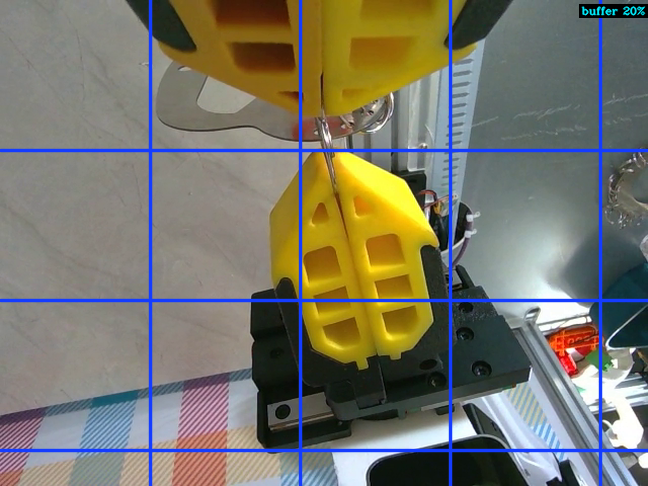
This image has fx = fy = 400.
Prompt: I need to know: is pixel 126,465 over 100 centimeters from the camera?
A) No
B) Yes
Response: A) No

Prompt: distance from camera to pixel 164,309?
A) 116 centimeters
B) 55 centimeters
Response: B) 55 centimeters

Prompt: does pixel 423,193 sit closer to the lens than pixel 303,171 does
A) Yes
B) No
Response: B) No

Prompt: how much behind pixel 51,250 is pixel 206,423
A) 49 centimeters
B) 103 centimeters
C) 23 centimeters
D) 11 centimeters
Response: C) 23 centimeters

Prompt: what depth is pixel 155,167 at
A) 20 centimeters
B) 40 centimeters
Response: B) 40 centimeters

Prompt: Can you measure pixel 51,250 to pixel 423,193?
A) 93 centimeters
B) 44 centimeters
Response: B) 44 centimeters

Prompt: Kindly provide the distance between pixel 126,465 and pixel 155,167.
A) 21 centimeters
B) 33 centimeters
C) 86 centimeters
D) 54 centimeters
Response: D) 54 centimeters

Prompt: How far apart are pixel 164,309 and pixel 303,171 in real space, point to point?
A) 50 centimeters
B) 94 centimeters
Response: A) 50 centimeters

